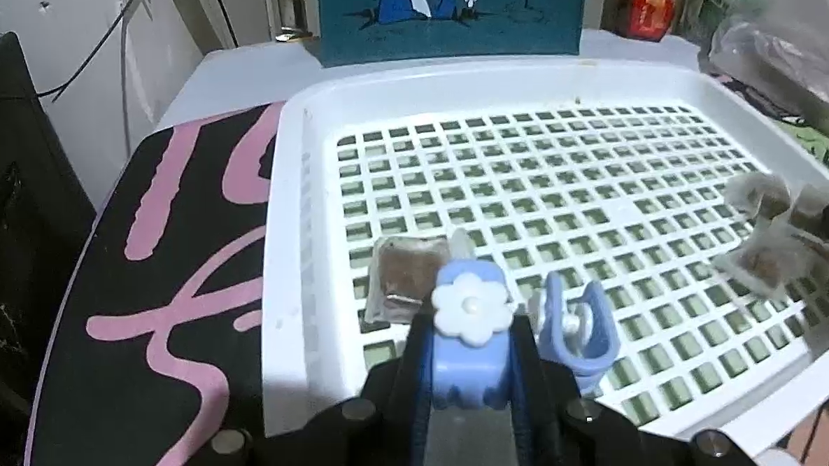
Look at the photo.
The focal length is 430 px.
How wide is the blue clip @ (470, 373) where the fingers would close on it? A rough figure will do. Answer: 0.02 metres
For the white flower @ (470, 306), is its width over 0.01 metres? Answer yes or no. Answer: yes
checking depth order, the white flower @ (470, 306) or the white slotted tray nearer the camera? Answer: the white flower
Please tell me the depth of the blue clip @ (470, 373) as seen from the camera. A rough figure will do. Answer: 0.10 metres
